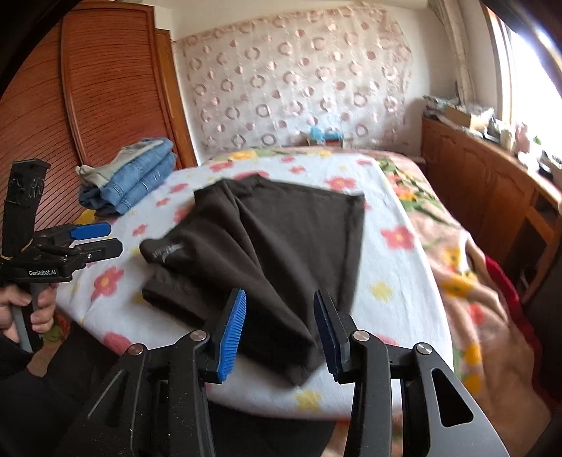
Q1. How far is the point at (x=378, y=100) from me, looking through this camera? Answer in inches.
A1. 62.6 in or so.

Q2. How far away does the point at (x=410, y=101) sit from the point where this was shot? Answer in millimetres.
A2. It's 1502 mm away.

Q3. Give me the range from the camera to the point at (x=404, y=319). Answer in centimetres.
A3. Roughly 18.9 cm.

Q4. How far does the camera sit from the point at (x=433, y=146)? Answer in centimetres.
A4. 148.2 cm or so.

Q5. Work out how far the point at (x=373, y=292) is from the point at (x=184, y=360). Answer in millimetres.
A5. Around 209 mm.

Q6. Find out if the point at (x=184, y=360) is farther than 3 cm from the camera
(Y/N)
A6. Y

